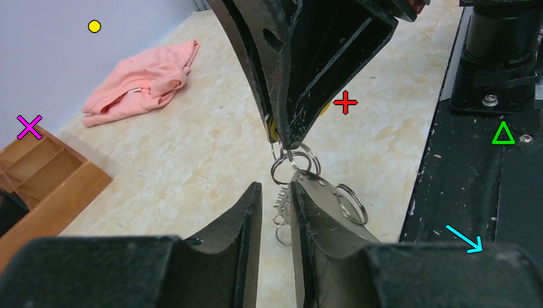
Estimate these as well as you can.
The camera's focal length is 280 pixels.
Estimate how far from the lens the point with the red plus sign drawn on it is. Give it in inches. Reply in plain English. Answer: The camera sees the point with the red plus sign drawn on it at a depth of 14.4 inches.
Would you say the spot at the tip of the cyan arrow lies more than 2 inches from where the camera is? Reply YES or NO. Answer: NO
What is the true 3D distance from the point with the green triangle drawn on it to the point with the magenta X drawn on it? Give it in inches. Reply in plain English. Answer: Straight-line distance, the point with the green triangle drawn on it to the point with the magenta X drawn on it: 31.3 inches.
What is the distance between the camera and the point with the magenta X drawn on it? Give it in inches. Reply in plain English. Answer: In this image, the depth of the point with the magenta X drawn on it is roughly 22.5 inches.
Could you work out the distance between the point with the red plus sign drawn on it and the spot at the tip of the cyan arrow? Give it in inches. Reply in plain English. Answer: The real-world distance between the point with the red plus sign drawn on it and the spot at the tip of the cyan arrow is approximately 13.7 inches.
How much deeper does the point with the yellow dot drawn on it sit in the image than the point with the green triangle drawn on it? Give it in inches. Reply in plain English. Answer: Subtracting the depth of the point with the green triangle drawn on it from that of the point with the yellow dot drawn on it gives 15.0 inches.
